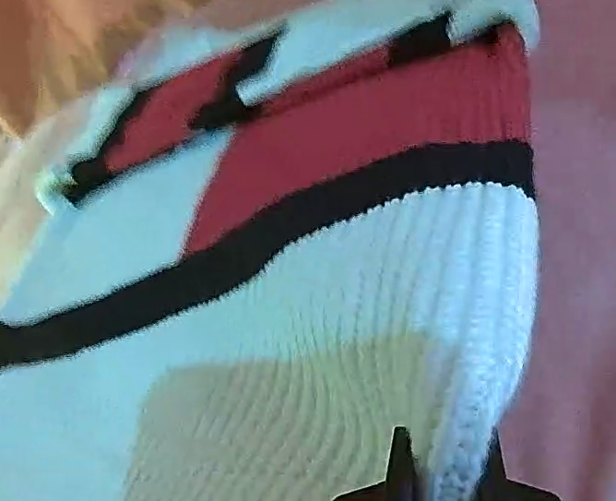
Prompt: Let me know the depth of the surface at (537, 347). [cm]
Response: 22.4 cm

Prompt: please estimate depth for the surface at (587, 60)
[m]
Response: 0.322 m

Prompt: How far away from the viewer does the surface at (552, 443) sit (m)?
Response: 0.192 m

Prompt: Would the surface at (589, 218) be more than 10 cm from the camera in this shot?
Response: yep

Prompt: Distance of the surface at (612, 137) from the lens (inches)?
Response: 10.8 in

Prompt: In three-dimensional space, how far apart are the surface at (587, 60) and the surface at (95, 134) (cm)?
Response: 46.6 cm

